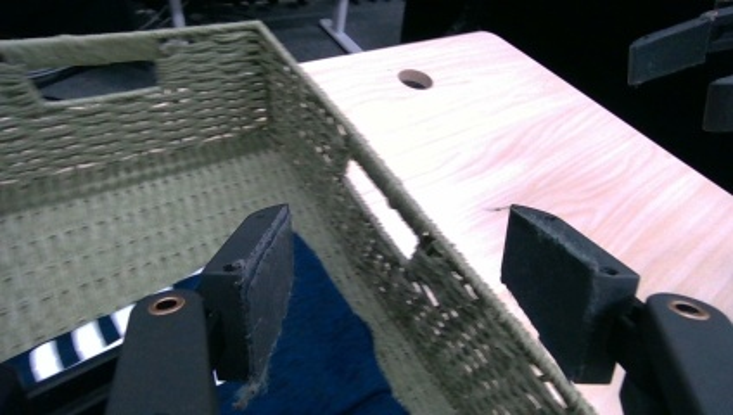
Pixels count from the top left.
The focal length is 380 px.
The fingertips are 0.183 metres off the work surface.
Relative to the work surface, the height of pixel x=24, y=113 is 0.066 metres.
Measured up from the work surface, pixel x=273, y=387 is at 0.016 metres.
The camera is 0.272 metres above the work surface.
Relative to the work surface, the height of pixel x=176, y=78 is 0.076 metres.
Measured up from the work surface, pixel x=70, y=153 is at 0.024 metres.
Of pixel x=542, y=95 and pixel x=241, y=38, pixel x=241, y=38 is higher.
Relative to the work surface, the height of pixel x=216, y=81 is 0.069 metres.
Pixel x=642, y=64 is 0.188 metres above the work surface.
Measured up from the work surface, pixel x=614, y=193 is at 0.000 metres.
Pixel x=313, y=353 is 0.019 metres above the work surface.
